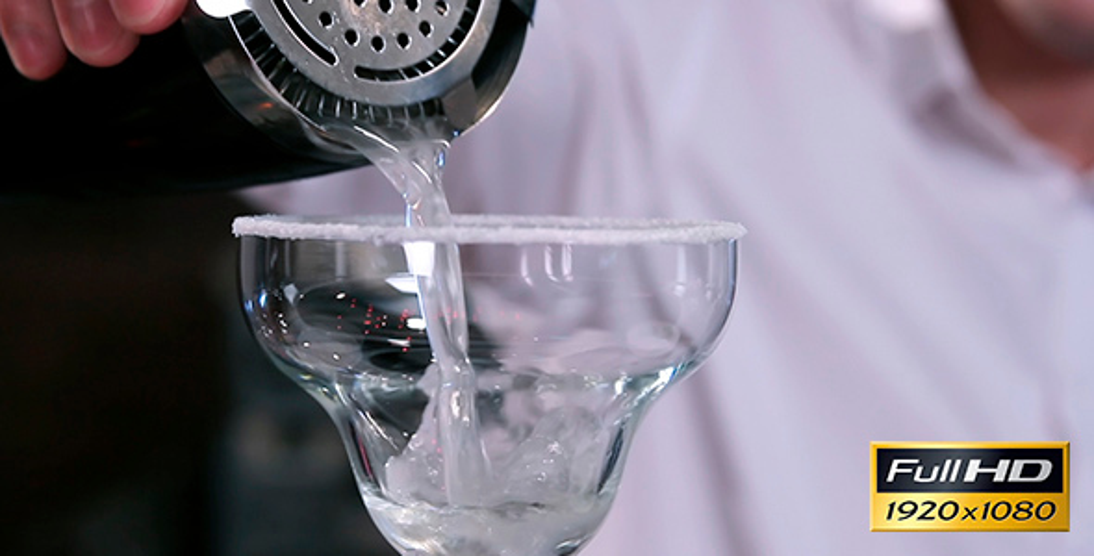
[request] How far into the scene is the salted glass rim located at (488, 230), counting from the camera?
[reply] 0.364 meters.
[request] how long the salted glass rim located at (488, 230) in real life
[reply] 0.115 meters.
